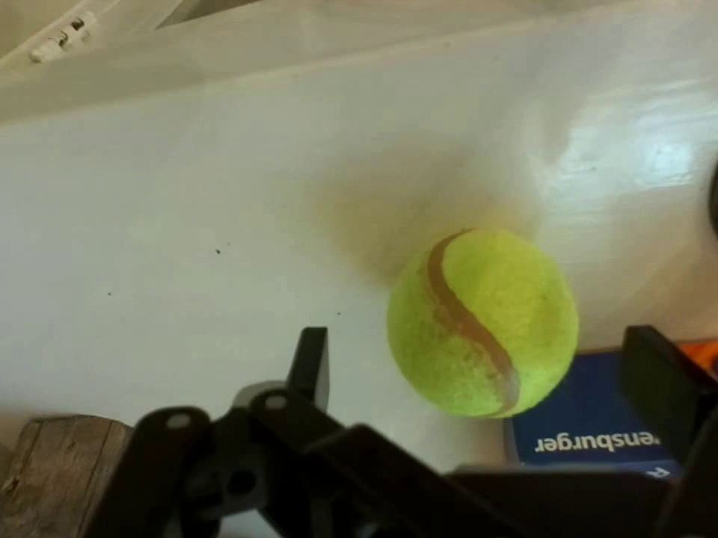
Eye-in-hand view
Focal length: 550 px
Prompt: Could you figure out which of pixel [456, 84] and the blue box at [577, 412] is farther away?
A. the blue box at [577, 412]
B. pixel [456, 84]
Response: A.

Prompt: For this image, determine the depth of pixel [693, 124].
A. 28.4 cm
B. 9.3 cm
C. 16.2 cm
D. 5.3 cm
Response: C.

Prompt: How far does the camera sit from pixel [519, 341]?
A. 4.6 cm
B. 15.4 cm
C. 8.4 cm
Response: B.

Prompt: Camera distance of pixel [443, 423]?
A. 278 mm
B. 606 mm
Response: A.

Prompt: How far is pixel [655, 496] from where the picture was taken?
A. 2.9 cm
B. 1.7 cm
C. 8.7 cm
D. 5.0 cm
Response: C.

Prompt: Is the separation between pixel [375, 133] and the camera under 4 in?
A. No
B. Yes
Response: A.

